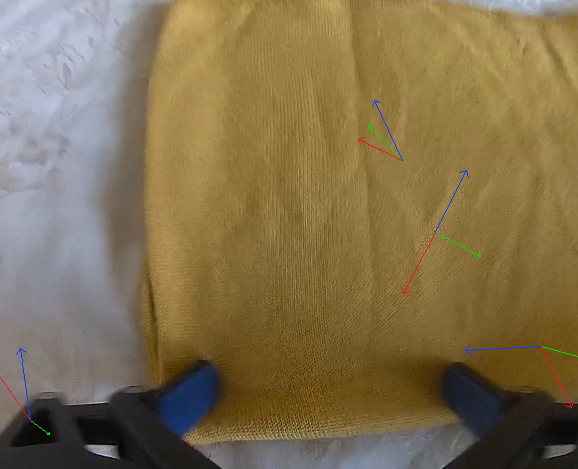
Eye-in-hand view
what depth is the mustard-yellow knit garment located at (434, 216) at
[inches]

5.7 in.

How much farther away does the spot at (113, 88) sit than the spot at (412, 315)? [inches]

2.2 in.

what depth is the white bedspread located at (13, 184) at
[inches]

6.7 in.

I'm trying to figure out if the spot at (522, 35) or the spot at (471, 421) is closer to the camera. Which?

The spot at (471, 421).

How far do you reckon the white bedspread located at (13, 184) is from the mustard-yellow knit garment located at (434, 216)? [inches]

7.8 in.

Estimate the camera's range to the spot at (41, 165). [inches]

6.8 in.

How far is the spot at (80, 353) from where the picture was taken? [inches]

5.3 in.

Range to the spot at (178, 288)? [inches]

5.5 in.

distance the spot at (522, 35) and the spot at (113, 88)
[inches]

9.1 in.

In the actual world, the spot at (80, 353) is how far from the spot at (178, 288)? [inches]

1.9 in.

